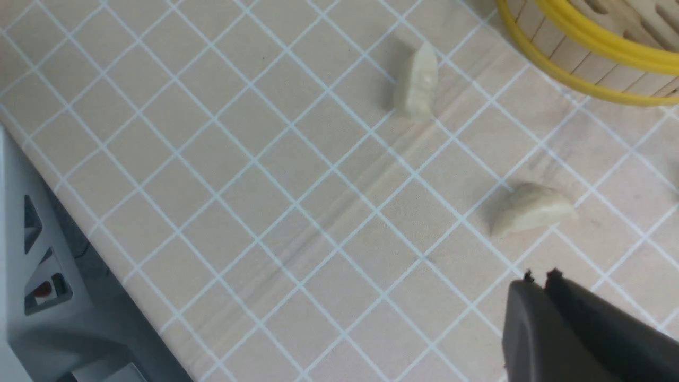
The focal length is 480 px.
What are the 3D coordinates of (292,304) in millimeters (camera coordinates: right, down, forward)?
(-43, 79, 361)

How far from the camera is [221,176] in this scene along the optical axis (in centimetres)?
38.2

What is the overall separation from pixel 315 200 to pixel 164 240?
0.123 m

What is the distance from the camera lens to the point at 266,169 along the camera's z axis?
37.9cm

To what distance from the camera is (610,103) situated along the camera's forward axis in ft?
1.168

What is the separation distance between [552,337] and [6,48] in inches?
19.77

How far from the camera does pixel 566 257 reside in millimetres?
344

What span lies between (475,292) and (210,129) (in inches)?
9.48

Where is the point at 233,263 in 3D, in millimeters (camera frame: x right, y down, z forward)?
(-89, 49, 370)

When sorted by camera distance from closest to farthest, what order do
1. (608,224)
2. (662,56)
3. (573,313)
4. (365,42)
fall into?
(573,313)
(662,56)
(608,224)
(365,42)

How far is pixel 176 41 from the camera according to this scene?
405 mm

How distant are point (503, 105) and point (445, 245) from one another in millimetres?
115

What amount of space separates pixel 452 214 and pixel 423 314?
0.076 metres

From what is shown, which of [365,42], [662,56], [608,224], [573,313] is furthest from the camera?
[365,42]

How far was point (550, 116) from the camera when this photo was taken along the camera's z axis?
14.15 inches

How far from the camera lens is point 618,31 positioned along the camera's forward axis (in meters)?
0.310

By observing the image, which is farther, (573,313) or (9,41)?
(9,41)

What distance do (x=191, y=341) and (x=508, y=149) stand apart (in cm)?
27.8

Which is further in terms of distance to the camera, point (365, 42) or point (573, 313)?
point (365, 42)

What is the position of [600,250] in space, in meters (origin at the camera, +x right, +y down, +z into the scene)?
(0.177, 0.036, 0.342)

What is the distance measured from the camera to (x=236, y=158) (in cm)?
38.3

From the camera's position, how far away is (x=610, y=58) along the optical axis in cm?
30.2

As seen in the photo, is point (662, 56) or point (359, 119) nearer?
point (662, 56)
